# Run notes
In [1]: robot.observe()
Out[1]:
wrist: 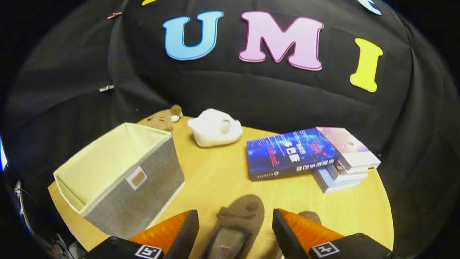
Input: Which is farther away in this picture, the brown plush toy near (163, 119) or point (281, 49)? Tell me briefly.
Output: That would be the brown plush toy near (163, 119).
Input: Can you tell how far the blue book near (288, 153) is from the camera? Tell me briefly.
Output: The camera is 436 millimeters from the blue book near (288, 153).
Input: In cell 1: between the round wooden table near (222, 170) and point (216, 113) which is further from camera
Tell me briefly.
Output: Point (216, 113).
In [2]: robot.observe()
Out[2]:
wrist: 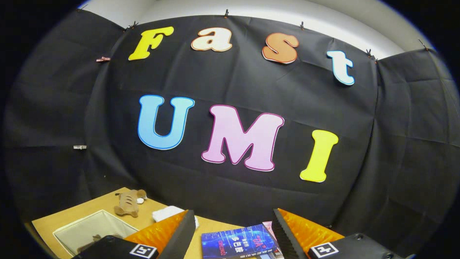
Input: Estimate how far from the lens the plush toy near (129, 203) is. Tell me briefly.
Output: 561 millimeters, roughly.
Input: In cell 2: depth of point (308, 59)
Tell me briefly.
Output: About 730 millimeters.
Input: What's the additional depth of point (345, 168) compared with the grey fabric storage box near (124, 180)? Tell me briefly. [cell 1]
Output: Roughly 143 millimeters farther from the camera.
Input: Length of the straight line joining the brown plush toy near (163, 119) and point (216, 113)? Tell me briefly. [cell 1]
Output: Roughly 273 millimeters.
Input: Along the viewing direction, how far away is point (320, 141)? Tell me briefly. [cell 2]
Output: 710 millimeters, roughly.
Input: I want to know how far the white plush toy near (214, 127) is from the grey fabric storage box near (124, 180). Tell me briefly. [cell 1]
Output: Straight line: 351 millimeters.
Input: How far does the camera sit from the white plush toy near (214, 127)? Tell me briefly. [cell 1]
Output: It's 522 millimeters away.
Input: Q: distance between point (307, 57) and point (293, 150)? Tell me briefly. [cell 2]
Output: Close to 586 millimeters.
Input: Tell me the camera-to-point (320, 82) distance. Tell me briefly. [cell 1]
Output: That's 584 millimeters.
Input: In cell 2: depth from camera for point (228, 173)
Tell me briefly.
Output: Close to 738 millimeters.
